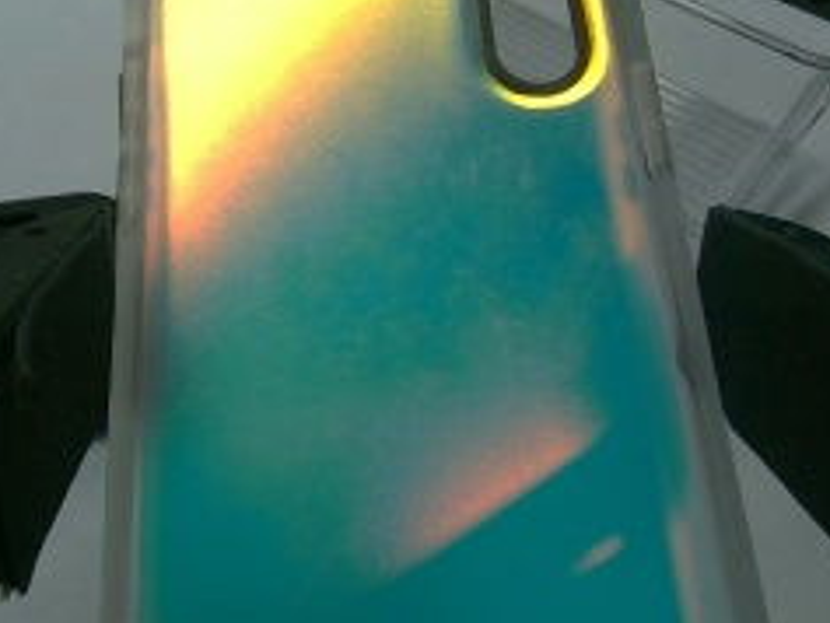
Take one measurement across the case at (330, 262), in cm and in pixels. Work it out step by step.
Real span ≈ 6.4 cm
Endpoints: (117, 262), (688, 262)
Span in the image = 688 - 117 = 571 px
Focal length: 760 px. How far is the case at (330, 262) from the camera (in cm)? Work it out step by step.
Distance from the camera = focal length × real span / span in the image = 760 × 6.4 / 571 = 8.5 cm
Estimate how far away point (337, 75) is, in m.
0.10
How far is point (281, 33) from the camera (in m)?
0.10
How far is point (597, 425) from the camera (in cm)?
8.1
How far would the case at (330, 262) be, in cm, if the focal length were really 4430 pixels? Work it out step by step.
Distance from the camera = focal length × real span / span in the image = 4430 × 6.4 / 571 = 49.7 cm
